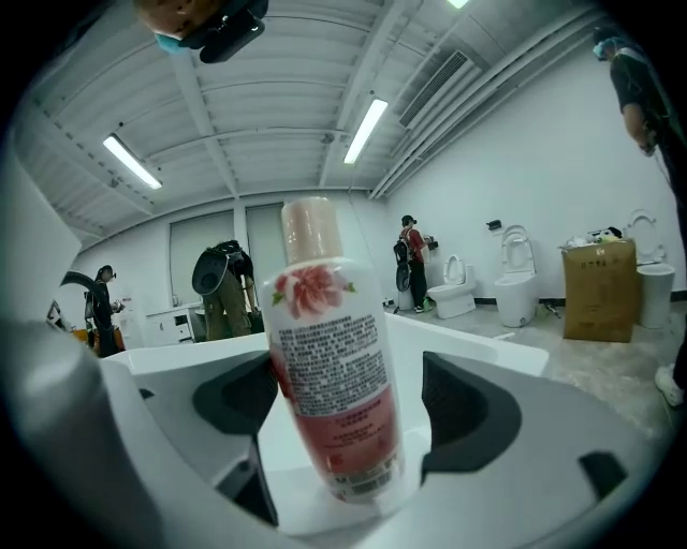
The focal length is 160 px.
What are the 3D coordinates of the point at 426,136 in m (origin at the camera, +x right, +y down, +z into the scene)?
(1.146, -2.025, 1.796)

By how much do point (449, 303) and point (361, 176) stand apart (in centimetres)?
312.0

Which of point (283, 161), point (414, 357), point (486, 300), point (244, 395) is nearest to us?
point (244, 395)

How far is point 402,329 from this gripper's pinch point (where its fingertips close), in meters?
0.496

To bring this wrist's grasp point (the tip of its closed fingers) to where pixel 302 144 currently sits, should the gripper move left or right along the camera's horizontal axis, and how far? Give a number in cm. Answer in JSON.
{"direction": "left", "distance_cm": 71.4}

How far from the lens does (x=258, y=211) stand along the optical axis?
3.062 m

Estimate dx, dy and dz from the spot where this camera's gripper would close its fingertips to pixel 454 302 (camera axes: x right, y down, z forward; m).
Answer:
(1.427, 0.307, 1.820)

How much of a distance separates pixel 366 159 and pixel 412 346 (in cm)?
337.7

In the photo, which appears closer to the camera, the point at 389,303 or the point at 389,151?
the point at 389,151

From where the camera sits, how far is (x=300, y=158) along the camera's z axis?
2422mm

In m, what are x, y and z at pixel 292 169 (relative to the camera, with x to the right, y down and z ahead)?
(-1.041, -2.005, 2.673)

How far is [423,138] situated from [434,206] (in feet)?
3.726

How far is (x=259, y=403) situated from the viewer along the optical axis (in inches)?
2.78

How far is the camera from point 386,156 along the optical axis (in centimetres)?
270.2

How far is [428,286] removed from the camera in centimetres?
306.3

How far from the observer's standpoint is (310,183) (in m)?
3.086

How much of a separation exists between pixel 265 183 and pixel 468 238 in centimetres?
376.8

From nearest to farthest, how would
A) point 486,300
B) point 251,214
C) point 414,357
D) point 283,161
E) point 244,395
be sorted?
point 244,395
point 414,357
point 486,300
point 283,161
point 251,214

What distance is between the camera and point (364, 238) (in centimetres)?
356.8

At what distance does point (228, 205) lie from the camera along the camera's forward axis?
2.767 metres

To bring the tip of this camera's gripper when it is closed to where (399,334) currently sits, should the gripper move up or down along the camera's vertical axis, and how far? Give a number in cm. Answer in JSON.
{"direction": "down", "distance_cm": 15.4}

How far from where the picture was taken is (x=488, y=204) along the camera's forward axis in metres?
1.669

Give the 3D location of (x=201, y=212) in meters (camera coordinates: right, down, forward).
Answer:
(-3.041, -1.314, 2.583)

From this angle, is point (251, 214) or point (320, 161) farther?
point (251, 214)

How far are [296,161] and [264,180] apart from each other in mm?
797

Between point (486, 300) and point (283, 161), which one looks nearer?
point (486, 300)

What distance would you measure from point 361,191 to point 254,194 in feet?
7.919
